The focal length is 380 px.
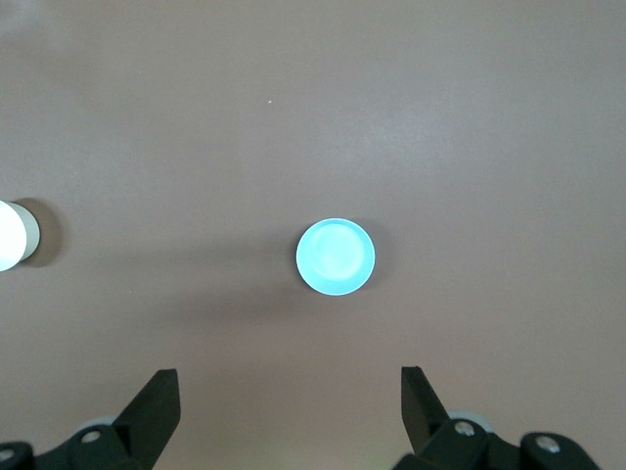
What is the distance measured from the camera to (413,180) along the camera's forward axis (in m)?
0.60

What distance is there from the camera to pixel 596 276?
607 millimetres

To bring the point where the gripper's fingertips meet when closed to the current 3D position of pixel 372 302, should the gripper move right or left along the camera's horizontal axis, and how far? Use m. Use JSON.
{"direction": "right", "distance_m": 0.106}

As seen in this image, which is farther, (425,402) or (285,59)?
(285,59)

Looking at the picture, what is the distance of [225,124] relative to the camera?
605mm

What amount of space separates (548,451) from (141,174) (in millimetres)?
653

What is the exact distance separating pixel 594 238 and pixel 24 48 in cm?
96.3

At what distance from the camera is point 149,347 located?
666 millimetres

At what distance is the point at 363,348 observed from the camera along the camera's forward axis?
2.117 ft

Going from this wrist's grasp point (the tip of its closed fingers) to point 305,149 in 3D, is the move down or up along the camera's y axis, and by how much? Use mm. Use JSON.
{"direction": "up", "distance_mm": 199}

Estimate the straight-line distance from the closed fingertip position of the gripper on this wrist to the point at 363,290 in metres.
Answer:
0.48

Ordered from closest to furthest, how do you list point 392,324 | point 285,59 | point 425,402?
point 425,402 < point 285,59 < point 392,324

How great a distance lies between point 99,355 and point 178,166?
371mm

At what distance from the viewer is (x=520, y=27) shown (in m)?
0.56

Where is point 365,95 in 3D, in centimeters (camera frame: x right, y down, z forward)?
(7.7, -21.9, 58.7)

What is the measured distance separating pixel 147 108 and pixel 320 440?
25.21 inches

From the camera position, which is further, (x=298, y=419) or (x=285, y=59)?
(x=298, y=419)

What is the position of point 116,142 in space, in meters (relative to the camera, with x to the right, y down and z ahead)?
(-0.327, -0.155, 0.619)

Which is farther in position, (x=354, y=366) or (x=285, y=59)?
(x=354, y=366)

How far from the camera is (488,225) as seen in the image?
605 mm

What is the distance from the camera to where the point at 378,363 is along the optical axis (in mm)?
648

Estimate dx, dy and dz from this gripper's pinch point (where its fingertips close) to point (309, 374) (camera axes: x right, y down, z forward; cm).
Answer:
(0.0, 18.0, 49.3)

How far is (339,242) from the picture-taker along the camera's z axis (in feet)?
2.01

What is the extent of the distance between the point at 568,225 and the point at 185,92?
2.123 feet

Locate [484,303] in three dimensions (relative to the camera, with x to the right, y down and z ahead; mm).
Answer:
(280, 110, 623)

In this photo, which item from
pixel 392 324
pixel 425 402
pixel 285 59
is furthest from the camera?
pixel 392 324

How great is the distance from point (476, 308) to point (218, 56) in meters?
0.58
